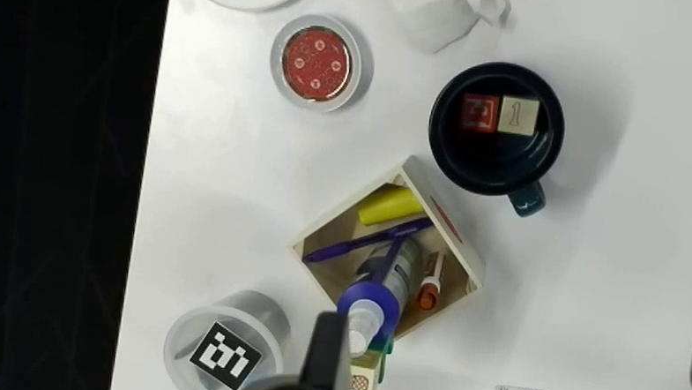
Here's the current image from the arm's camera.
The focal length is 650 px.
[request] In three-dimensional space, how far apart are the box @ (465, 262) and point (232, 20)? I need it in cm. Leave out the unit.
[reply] 30.7
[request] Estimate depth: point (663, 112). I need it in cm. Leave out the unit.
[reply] 54.4
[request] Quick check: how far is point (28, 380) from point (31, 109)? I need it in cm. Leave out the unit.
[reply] 72.7
